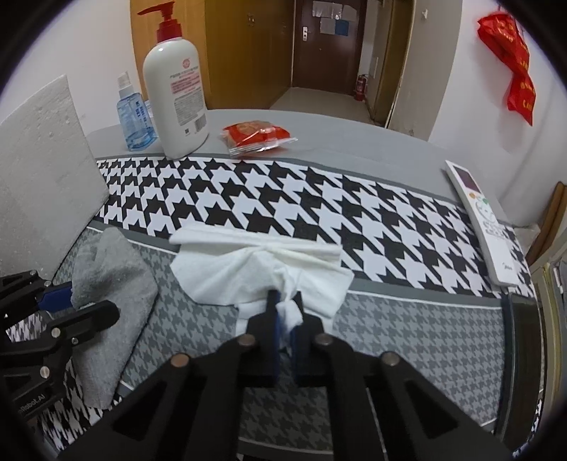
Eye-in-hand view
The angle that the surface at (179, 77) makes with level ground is 90 deg.
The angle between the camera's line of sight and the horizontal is 51 deg.
